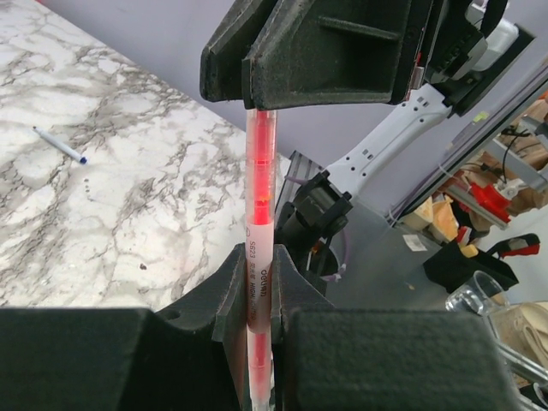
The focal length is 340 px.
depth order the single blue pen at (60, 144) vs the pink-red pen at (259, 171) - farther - The single blue pen
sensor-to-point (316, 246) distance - 63.7 cm
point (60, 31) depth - 67.8 cm
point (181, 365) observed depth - 5.1 cm
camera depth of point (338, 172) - 50.3 cm
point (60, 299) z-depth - 35.4 cm
